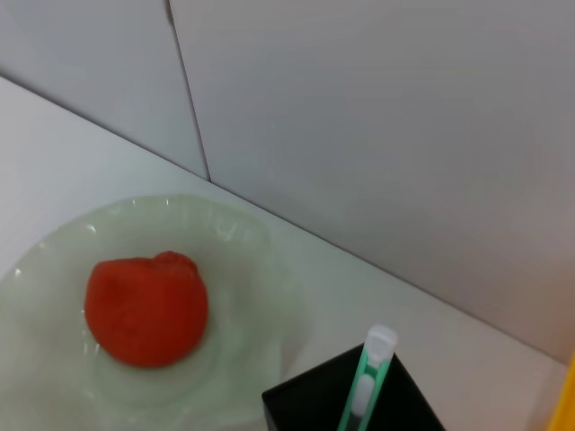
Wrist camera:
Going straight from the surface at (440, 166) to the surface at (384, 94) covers 5 centimeters.
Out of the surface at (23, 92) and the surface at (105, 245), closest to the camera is the surface at (105, 245).
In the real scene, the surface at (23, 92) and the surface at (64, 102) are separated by 6 centimeters, point to point.
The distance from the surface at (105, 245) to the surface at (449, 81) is 28 centimeters.
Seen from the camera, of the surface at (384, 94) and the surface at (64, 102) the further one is the surface at (64, 102).
